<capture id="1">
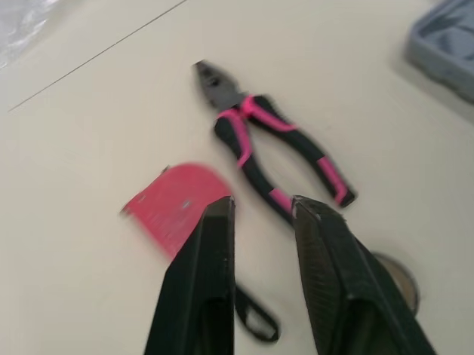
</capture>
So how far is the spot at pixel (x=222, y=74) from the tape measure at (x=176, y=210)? around 10.6 cm
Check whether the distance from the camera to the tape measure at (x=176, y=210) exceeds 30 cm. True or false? false
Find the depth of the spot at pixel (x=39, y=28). around 27.6 cm
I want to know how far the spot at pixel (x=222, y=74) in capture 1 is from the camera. around 21.9 cm
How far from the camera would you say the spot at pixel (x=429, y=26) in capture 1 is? around 20.7 cm
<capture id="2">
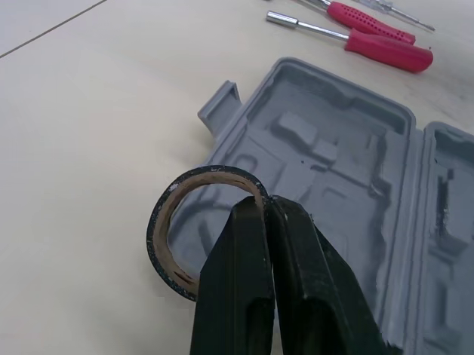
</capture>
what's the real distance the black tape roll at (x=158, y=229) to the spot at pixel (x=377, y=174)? around 14.9 cm
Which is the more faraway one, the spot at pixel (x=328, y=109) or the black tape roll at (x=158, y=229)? the spot at pixel (x=328, y=109)
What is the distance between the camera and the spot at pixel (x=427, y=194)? around 18.7 cm
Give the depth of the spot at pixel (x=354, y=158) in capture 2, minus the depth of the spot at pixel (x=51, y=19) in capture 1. -7.3 cm
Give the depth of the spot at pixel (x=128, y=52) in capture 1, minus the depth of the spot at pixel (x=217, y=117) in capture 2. 8.8 cm
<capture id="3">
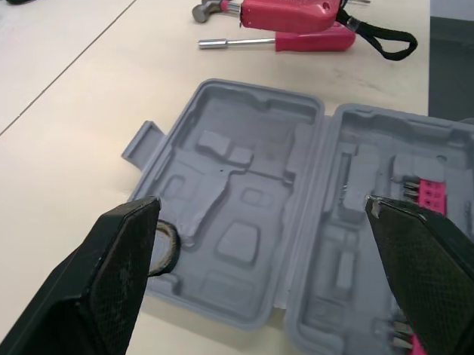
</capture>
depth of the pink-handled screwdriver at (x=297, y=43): around 32.5 cm
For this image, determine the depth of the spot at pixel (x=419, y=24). around 34.1 cm
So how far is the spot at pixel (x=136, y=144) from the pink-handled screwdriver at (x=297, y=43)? around 21.4 cm
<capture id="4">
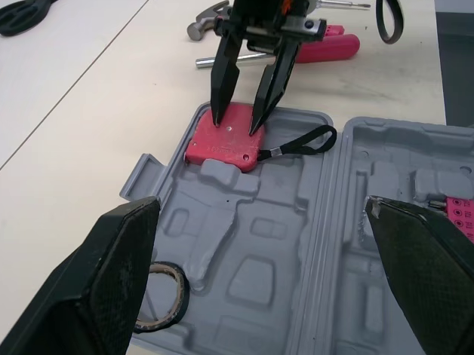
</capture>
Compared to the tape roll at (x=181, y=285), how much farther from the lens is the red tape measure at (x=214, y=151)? around 4.8 cm
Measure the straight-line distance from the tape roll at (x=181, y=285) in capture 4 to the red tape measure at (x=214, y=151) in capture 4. around 10.2 cm
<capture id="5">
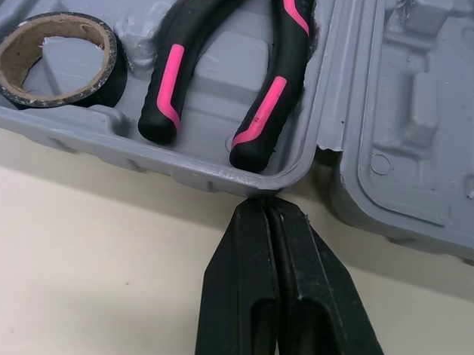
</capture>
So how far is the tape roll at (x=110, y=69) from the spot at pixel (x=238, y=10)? around 5.7 cm
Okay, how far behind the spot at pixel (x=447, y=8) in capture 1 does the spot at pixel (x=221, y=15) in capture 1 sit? around 6.0 cm
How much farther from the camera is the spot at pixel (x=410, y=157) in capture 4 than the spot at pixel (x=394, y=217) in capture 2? 4.1 cm
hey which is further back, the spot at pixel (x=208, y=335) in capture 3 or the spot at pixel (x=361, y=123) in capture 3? the spot at pixel (x=361, y=123) in capture 3
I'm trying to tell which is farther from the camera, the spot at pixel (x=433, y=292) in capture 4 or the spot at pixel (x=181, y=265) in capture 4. the spot at pixel (x=181, y=265) in capture 4
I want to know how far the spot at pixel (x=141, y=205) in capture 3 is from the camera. around 8.6 cm
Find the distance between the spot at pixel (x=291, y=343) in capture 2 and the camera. around 6.2 cm
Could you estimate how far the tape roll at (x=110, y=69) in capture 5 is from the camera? around 9.7 cm
